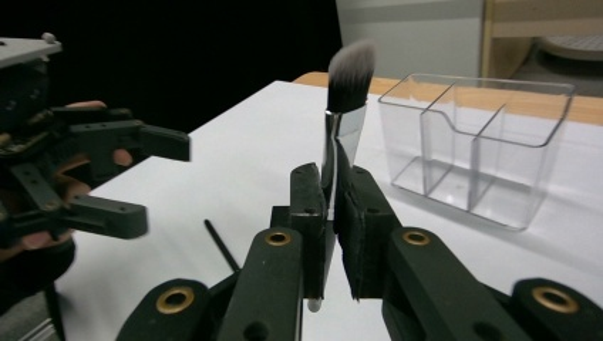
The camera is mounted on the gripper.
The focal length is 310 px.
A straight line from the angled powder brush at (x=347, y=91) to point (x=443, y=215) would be 24.5 centimetres long.
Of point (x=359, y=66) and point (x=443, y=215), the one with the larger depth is point (x=443, y=215).
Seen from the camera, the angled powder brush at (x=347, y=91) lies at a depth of 7.9 centimetres.
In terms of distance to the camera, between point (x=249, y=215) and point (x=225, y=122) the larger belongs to point (x=225, y=122).
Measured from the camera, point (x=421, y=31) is 145.0 centimetres away.
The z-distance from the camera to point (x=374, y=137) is 41.3 centimetres.
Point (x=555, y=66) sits 156.0 centimetres from the camera.
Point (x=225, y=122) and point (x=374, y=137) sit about 30.0 centimetres from each other.
